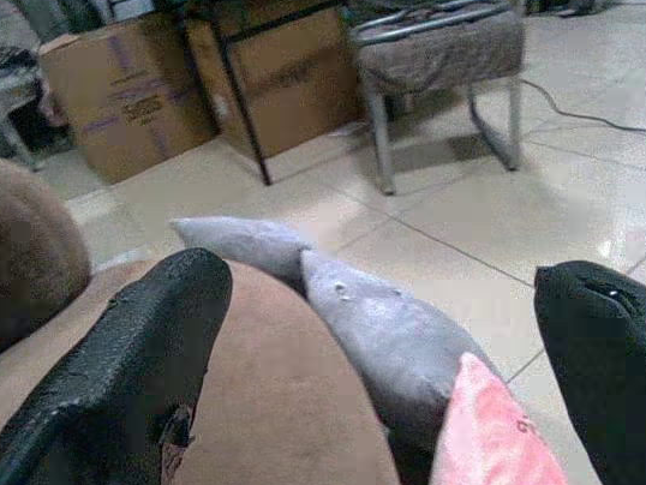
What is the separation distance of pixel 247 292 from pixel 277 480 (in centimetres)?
26.3

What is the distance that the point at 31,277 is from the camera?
2.132 feet

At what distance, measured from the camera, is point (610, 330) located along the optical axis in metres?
0.073

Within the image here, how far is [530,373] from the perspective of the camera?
847 millimetres

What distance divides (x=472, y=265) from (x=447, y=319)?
568 mm

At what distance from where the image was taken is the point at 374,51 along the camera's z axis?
4.035 ft

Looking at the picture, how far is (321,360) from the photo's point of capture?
493mm

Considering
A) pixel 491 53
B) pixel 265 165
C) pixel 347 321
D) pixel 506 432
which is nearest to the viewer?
pixel 506 432

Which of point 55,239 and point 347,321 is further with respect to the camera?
point 55,239

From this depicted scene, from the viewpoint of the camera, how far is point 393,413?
0.478 metres

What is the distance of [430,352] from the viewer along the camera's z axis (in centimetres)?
49.6

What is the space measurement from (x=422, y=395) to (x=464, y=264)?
708 millimetres

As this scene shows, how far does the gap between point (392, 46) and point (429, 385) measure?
0.986m

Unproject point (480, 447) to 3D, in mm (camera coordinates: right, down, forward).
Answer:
(128, 167, 397)

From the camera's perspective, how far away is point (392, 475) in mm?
406

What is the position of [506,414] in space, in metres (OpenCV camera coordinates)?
(0.158, 0.149, 0.421)

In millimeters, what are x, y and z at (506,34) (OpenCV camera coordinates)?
(444, -506, 1177)

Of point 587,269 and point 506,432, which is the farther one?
point 506,432

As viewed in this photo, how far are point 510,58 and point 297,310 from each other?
959 mm

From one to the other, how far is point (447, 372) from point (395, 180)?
108.0 centimetres

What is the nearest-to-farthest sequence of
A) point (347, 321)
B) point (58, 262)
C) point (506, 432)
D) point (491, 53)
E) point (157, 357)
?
point (157, 357)
point (506, 432)
point (347, 321)
point (58, 262)
point (491, 53)

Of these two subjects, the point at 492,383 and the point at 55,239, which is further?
the point at 55,239

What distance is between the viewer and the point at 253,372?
47.1 cm
